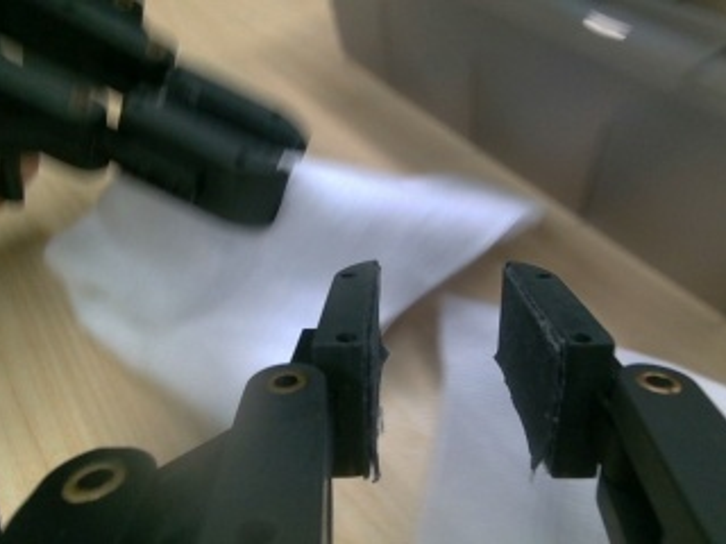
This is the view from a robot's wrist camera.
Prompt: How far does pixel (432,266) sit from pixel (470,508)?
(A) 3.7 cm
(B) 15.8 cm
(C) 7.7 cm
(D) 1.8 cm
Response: (C)

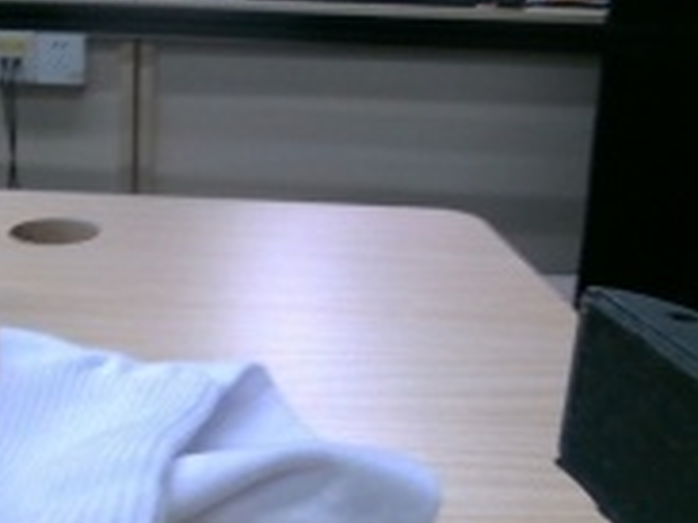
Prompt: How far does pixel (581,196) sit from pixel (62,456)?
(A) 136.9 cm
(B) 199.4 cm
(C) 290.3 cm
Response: (A)

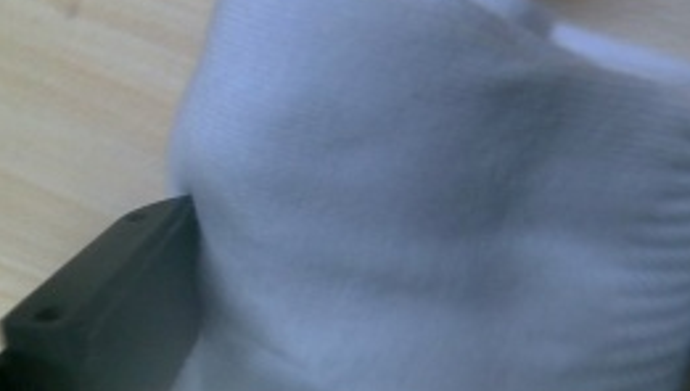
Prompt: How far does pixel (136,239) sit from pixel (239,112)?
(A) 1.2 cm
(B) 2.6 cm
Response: (B)

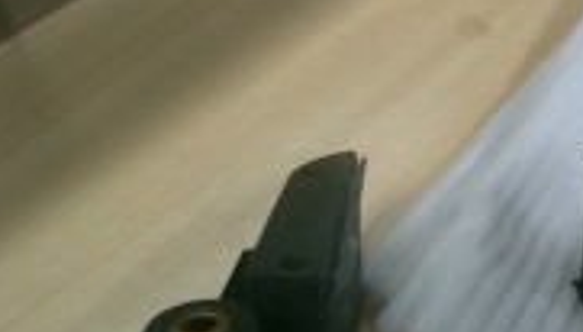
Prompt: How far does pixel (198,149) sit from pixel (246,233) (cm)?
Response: 1.8 cm

